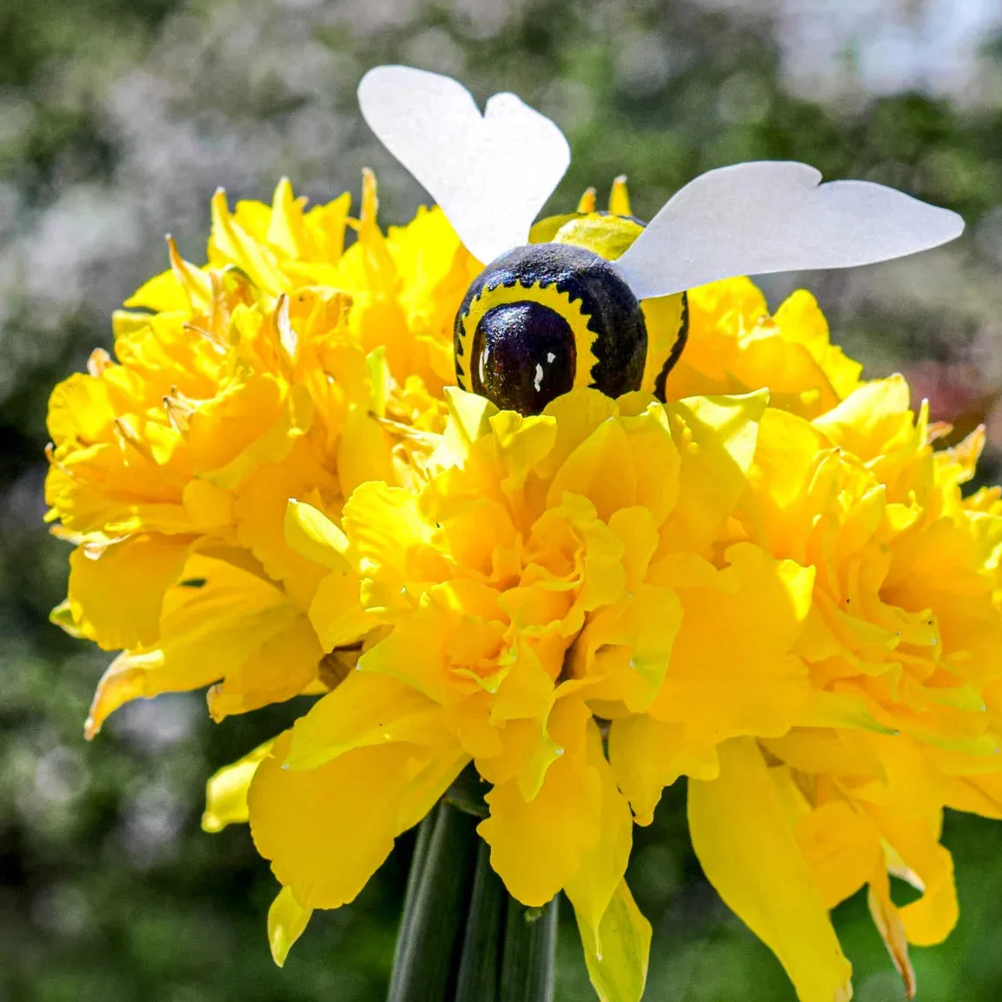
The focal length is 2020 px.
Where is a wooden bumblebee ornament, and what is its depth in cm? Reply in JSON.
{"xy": [608, 257], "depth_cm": 23.6}
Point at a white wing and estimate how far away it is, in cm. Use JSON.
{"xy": [778, 227], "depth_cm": 22.7}
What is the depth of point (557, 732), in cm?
20.7
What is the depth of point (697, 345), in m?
0.24
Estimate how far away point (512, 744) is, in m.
0.20
